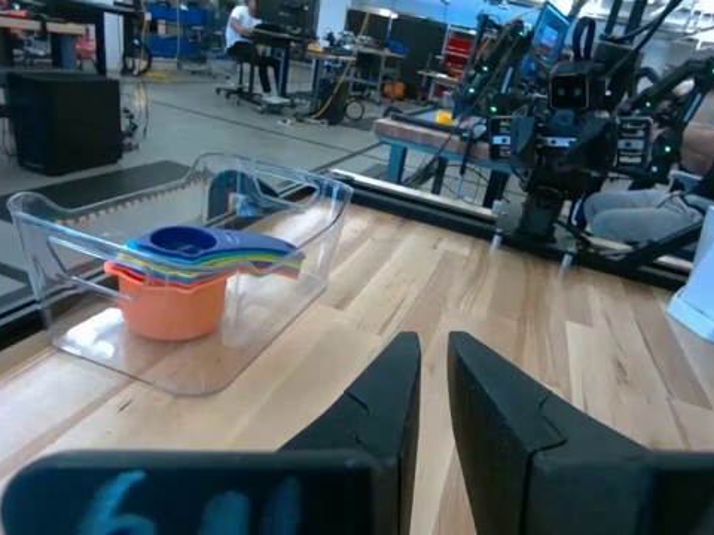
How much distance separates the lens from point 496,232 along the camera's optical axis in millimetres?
734

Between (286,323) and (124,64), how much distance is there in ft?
15.712

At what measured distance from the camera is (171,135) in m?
4.259

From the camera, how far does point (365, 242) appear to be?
0.658 metres

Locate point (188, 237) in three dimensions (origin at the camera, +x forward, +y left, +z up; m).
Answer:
(0.405, 0.137, 0.025)

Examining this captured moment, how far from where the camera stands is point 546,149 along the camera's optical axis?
0.570 meters

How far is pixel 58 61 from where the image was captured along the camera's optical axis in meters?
3.697

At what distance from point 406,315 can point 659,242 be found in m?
0.432

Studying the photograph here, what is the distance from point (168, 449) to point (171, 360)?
3.53 inches

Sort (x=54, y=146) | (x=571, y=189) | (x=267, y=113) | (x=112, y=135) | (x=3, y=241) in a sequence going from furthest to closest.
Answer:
(x=267, y=113) → (x=112, y=135) → (x=54, y=146) → (x=3, y=241) → (x=571, y=189)

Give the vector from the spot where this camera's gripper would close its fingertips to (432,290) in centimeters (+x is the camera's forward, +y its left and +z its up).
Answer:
(45.0, -6.9, -0.7)

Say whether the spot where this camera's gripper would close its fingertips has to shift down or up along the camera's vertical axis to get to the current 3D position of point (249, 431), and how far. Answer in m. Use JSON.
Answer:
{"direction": "down", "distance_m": 0.089}

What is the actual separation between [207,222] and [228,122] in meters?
4.759

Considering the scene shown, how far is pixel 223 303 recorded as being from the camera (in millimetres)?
415

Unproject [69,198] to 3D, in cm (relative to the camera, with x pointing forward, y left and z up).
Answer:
(275.2, 157.0, 37.9)

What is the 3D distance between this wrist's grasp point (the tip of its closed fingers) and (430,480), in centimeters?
23.1

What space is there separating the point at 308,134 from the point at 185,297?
4917mm

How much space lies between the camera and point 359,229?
2.308 ft

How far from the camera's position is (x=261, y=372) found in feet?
1.244

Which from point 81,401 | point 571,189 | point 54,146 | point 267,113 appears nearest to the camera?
point 81,401

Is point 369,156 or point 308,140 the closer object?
point 369,156

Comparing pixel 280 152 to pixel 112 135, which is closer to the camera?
pixel 112 135

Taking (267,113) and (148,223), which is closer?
(148,223)

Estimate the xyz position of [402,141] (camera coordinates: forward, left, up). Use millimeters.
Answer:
(1758, -168, 459)

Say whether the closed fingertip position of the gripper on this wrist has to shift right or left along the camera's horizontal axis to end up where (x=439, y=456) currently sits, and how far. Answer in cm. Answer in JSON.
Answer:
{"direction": "right", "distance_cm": 3.8}

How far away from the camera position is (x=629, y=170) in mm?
522

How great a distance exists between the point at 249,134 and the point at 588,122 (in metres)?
4.497
